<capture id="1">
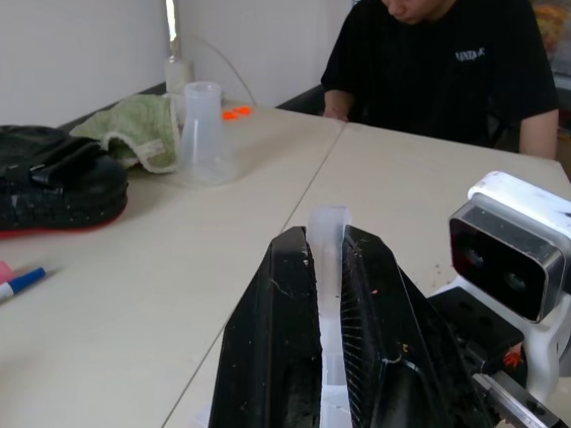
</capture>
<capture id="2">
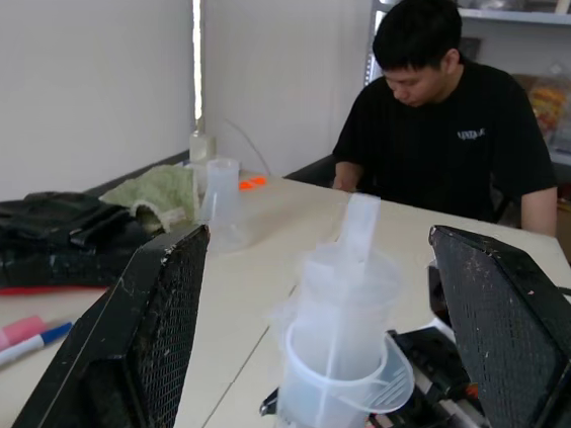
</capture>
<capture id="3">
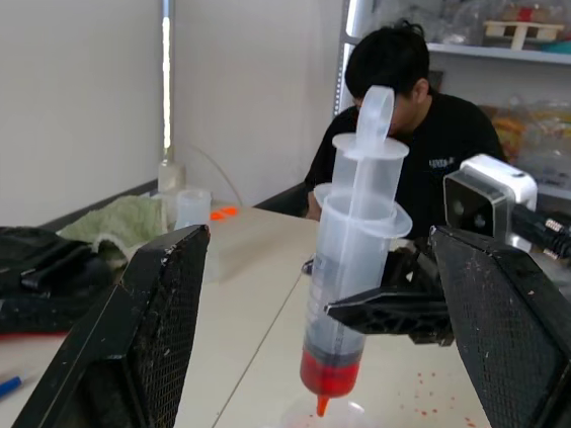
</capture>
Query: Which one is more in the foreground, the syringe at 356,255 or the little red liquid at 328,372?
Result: syringe
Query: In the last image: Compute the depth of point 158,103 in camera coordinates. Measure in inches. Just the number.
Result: 44.5
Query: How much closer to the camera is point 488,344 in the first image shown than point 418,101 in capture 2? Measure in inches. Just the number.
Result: 31.1
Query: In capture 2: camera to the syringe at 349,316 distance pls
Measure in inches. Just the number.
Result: 5.8
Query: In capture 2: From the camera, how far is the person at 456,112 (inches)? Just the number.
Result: 38.3
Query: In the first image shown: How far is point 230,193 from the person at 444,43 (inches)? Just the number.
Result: 26.6
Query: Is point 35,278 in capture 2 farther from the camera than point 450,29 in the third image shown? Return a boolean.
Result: False
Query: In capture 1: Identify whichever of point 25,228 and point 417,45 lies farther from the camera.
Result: point 417,45
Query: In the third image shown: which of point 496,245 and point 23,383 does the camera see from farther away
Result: point 23,383
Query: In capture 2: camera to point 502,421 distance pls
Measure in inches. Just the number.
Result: 2.9
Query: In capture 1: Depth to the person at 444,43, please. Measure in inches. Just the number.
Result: 35.5
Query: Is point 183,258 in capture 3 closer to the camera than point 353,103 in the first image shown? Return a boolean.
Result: True
